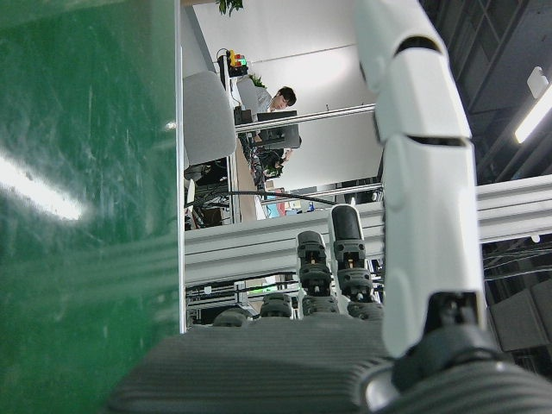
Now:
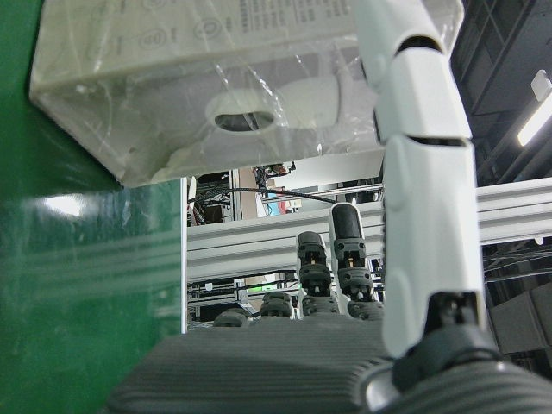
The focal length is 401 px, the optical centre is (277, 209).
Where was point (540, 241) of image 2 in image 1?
[537, 239]
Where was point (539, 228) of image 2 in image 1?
[536, 226]
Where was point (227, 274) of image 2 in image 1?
[226, 277]
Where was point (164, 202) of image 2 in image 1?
[162, 206]
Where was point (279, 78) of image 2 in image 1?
moved
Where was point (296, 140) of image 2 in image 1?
moved
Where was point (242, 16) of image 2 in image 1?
moved
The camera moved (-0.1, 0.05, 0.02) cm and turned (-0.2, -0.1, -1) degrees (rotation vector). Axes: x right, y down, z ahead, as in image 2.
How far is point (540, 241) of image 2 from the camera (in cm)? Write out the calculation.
Match in image 1: (537, 239)
Lens distortion: small
Without the rotation = (537, 239) rotated by (0.2, 0.1, 1) degrees = (537, 242)
Parallax in x = 537 − 540 = -3 px, too small to triangulate
Estimated depth ≈ 45.4 cm
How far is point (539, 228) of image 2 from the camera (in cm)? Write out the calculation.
Match in image 1: (536, 226)
Lens distortion: small
Without the rotation = (536, 226) rotated by (0.2, 0.1, 1) degrees = (537, 229)
Parallax in x = 537 − 539 = -2 px, too small to triangulate
Estimated depth ≈ 44.8 cm
